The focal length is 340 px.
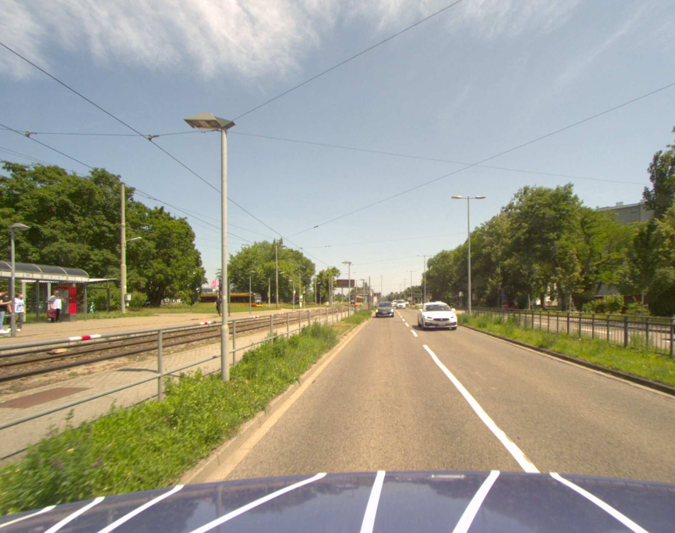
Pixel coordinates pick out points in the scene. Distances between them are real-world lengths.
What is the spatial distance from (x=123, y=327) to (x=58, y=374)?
1260cm

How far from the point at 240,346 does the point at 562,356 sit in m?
9.04

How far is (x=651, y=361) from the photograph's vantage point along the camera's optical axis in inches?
259

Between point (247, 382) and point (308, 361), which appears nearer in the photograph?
point (247, 382)

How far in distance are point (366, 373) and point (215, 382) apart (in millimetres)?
3267

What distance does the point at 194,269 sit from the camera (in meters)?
52.4

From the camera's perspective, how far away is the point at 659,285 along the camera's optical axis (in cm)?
2228

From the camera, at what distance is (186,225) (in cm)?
5886

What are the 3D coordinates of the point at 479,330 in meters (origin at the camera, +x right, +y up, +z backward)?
(7.07, -3.18, -15.71)

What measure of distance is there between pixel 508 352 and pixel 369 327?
11.9 m

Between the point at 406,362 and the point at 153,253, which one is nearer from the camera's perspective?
the point at 406,362

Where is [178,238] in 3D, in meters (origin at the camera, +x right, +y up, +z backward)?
(-22.68, 3.80, -53.57)

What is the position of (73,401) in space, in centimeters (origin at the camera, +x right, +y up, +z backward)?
(-360, -190, -501)

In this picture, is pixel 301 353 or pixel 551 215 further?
pixel 551 215

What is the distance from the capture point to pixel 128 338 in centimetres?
1494

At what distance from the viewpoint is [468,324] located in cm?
1863

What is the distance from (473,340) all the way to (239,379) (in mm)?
10449

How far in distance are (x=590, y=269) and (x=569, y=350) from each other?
35.3 metres

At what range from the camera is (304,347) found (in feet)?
29.8

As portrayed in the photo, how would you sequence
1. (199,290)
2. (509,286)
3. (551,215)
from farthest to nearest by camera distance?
(199,290)
(509,286)
(551,215)

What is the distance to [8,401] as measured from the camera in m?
6.13

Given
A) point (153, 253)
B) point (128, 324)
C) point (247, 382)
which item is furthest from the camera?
point (153, 253)

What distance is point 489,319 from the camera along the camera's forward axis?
55.5 feet
